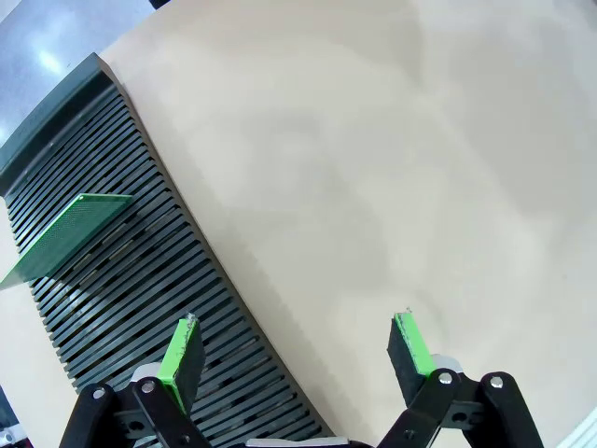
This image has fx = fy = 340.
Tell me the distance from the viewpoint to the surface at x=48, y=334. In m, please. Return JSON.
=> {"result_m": 0.254}
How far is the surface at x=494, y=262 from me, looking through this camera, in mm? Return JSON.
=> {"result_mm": 229}
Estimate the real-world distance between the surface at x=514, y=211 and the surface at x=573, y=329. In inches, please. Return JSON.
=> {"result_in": 4.8}
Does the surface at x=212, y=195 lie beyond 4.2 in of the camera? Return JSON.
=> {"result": true}
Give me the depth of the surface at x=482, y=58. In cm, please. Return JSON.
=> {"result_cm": 25.1}
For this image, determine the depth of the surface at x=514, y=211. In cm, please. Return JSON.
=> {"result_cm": 23.2}
